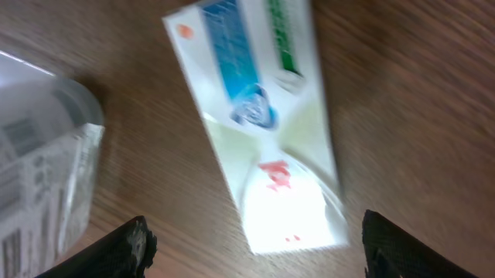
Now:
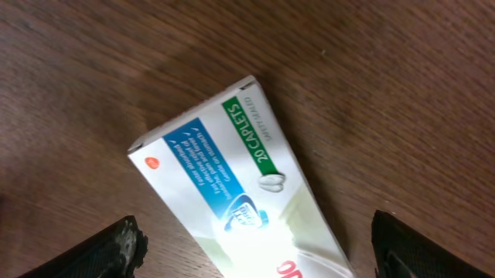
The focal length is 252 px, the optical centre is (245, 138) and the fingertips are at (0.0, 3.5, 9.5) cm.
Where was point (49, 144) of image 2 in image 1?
[142, 37]
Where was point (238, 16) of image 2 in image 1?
out of view
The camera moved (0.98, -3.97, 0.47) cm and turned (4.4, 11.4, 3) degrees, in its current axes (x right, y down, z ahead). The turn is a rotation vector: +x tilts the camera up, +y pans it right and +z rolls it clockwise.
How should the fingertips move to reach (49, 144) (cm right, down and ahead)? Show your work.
Match in image 1: (142, 37)
Lens distortion: small
Corrected for the turn = (142, 37) rotated by (-4.4, -11.4, -3) degrees = (76, 56)
Shift in y = 56 − 144 = -88 px
Pixels from centre = 56 − 138 = -82 px
Depth = (focal length × move down − pixels from centre × move ahead) ÷ shift = (252 × (-3.97) − (-82) × 0.47) ÷ (-88) = (-1000.44 − (-38.54)) ÷ (-88) = -961.9 ÷ (-88) = 10.9 cm
Right of the camera = (x − centre x) × depth ÷ focal length = (49 − 245) × 10.9 ÷ 252 = -8.5 cm
Down from the camera = (y − centre y) × depth ÷ focal length = (144 − 138) × 10.9 ÷ 252 = 0.3 cm
From the fingertips = (right, down, depth) − fingertips = (-8.5, 0.3, 10.9) − (0.0, 3.5, 9.5) = (-8.5, -3.2, 1.4) cm
Is that point where the fingertips would close? no
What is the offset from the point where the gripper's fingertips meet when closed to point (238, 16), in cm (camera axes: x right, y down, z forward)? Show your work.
Match in image 1: out of view, so can't triangulate
Depth by eye ≈ 9.7 cm
Right of the camera = (x − centre x) × depth ÷ focal length = (238 − 245) × 9.7 ÷ 252 = -0.3 cm
Down from the camera = (y − centre y) × depth ÷ focal length = (16 − 138) × 9.7 ÷ 252 = -4.7 cm
From the fingertips = (right, down, depth) − fingertips = (-0.3, -4.7, 9.7) − (0.0, 3.5, 9.5) = (-0.3, -8.2, 0.2) cm
Is that point where the fingertips would close? no
